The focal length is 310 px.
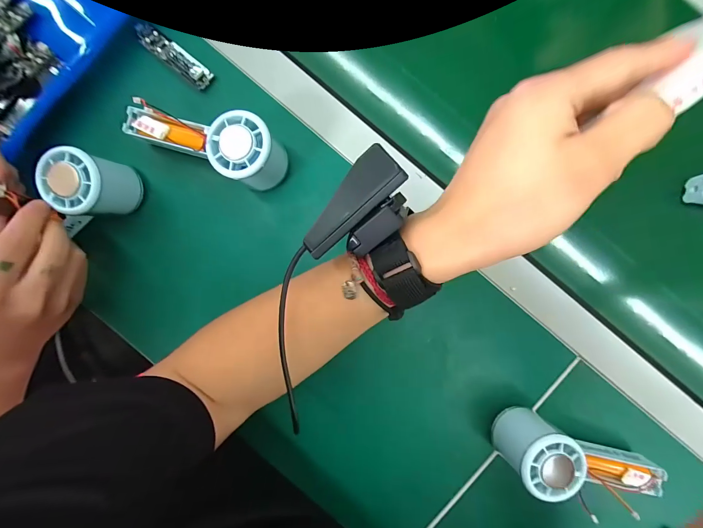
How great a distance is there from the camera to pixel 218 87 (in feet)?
1.053

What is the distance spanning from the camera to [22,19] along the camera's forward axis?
314mm

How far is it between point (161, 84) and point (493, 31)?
906 mm

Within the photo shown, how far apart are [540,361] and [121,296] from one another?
446mm

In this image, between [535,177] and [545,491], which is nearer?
[535,177]

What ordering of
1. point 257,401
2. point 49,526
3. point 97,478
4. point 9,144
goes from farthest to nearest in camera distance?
point 9,144 → point 257,401 → point 97,478 → point 49,526

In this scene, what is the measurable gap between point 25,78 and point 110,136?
4.29 inches

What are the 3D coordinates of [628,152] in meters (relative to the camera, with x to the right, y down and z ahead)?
(0.115, -0.046, 0.128)

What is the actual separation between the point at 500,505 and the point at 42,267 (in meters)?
0.548

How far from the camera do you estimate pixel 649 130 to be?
127mm

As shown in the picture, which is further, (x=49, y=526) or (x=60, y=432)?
(x=60, y=432)

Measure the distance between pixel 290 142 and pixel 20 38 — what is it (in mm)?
292

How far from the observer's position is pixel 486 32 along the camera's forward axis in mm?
853

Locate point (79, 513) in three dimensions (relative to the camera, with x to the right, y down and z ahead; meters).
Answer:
(-0.125, 0.115, 0.141)

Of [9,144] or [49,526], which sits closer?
[49,526]

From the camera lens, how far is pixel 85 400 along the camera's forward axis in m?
0.199

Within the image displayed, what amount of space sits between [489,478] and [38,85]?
0.677 metres

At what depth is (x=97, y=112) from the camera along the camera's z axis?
29.3cm

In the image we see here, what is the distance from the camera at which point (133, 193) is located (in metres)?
0.307

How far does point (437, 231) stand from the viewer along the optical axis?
6.75 inches

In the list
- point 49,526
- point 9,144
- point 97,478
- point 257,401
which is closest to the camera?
point 49,526

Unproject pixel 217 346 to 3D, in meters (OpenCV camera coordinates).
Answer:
(-0.100, 0.061, 0.228)

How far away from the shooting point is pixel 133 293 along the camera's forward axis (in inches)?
13.15
